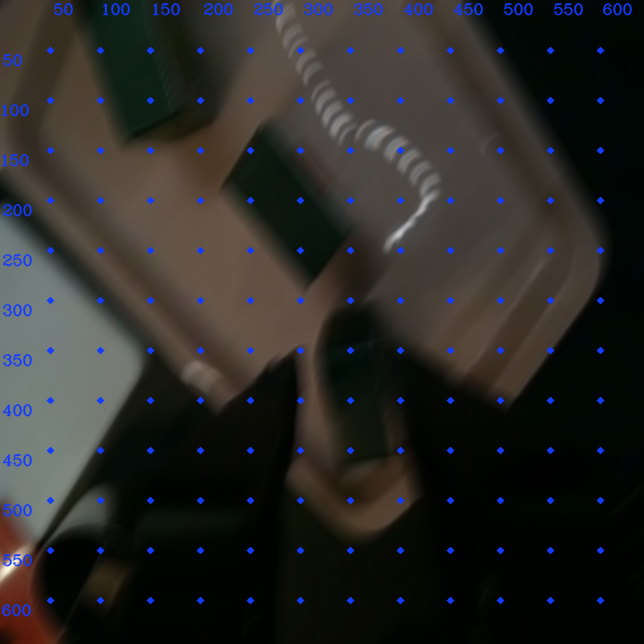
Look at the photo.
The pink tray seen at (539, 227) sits 16.9 cm from the camera.
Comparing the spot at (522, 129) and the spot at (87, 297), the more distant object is the spot at (87, 297).
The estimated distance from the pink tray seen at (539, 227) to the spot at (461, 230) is 3.4 cm.
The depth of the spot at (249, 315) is 18.0 cm.
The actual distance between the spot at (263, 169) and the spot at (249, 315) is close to 6.2 cm.
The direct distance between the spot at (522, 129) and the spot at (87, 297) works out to 19.4 cm.
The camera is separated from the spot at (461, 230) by 17.0 cm.
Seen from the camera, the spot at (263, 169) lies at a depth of 13.2 cm.
